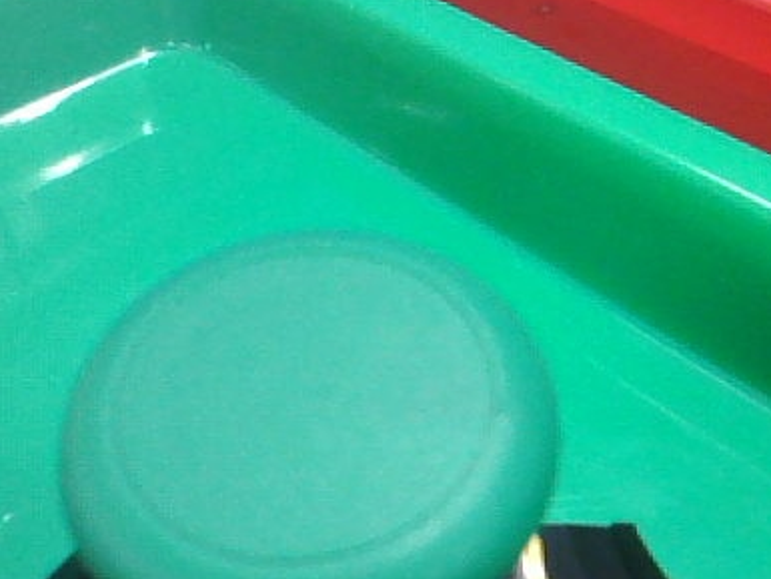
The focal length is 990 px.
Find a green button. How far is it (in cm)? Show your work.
Location: (309, 471)
Opposite edges: (67, 453), (555, 453)
Size in pixels = 555 − 67 = 488 px
Real size ≈ 3.5 cm
Distance = focal length × real size / size in pixels = 990 × 3.5 / 488 = 7.1 cm
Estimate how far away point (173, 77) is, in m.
0.250
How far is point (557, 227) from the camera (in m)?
0.191
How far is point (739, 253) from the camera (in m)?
0.163
